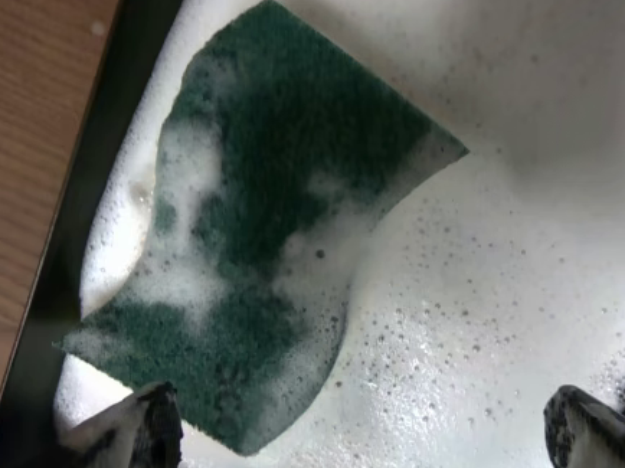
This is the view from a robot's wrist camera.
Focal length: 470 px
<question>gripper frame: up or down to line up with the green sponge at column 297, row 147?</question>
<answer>It's up in the gripper's frame.</answer>
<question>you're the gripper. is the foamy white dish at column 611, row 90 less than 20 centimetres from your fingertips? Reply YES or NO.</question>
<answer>YES</answer>
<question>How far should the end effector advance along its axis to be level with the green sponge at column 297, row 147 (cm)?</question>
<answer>About 6 centimetres along the axis.</answer>
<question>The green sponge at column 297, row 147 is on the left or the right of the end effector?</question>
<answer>Left for the green sponge at column 297, row 147.</answer>
